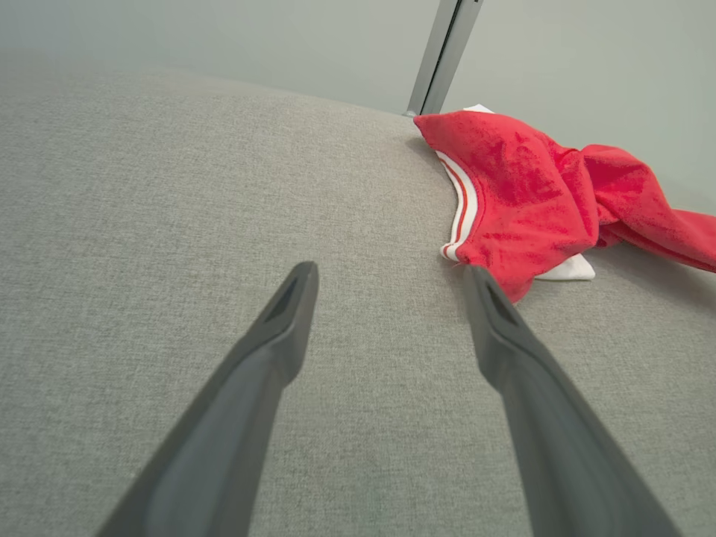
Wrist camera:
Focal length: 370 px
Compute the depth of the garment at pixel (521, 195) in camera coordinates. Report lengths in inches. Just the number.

10.4

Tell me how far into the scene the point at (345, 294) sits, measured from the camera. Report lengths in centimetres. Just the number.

21.8

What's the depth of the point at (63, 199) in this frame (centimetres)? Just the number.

22.1

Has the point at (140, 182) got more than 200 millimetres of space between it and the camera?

yes

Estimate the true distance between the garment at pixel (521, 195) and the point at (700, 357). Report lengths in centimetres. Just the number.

18.4

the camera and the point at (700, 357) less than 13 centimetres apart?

no

